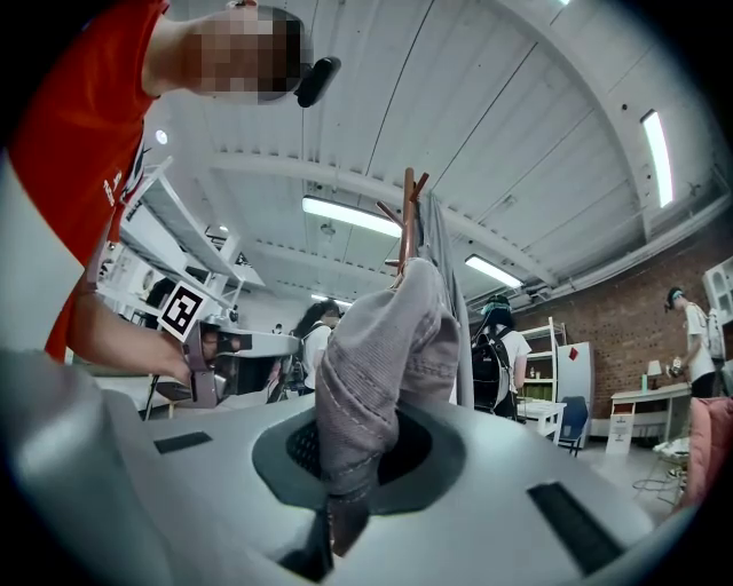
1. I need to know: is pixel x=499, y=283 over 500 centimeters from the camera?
No.
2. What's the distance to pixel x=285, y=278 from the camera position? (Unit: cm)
Approx. 447.2 centimeters.
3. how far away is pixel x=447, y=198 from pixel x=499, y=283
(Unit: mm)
Approx. 2341 millimeters.
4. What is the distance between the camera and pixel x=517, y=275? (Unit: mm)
Approx. 2654 millimeters.
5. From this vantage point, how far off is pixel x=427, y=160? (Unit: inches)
Approx. 56.3 inches.
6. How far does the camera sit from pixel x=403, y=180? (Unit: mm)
Approx. 1700 millimeters.
